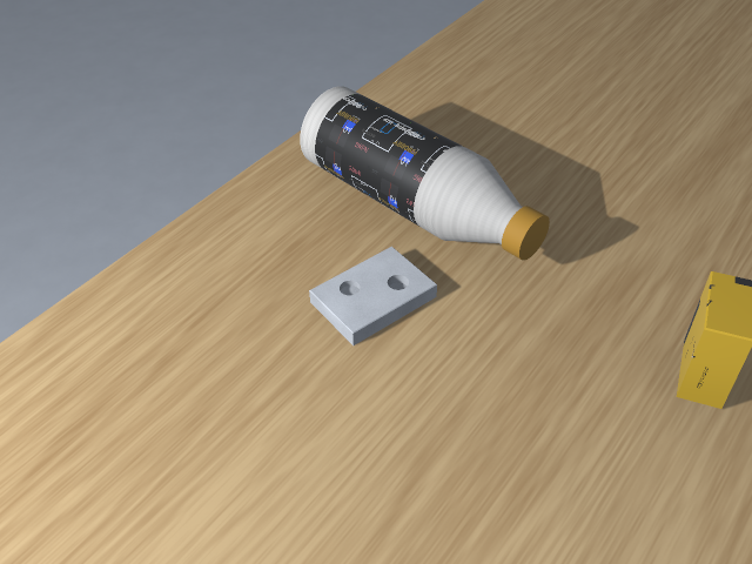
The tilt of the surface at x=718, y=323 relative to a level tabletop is 1 degree.
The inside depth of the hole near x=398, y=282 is 0.7 centimetres.
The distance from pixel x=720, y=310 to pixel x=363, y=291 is 19.3 centimetres.
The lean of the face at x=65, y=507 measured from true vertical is 90 degrees.
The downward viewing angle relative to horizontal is 45 degrees.
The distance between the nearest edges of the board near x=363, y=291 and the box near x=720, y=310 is 14.3 centimetres.
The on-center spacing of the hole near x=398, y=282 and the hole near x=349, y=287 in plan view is 2.9 centimetres.
